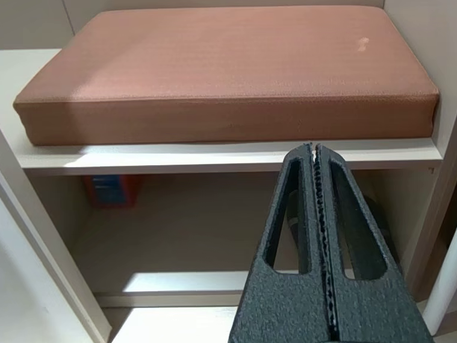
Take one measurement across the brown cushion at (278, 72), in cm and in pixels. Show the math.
True span ≈ 67.3 cm
Endpoints: (33, 78), (424, 70)
Span in pixels = √((424 - 33)² + (78 - 70)²) = 391 px
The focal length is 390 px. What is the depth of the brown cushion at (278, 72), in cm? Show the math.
Distance from the camera = focal length · true span / span in pixels = 390 · 67.3 / 391 = 67.1 cm
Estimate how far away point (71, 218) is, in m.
0.953
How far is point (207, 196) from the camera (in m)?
1.077
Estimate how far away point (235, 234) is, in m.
0.975
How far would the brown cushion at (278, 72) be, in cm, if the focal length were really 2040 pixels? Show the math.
Distance from the camera = focal length · true span / span in pixels = 2040 · 67.3 / 391 = 351.1 cm
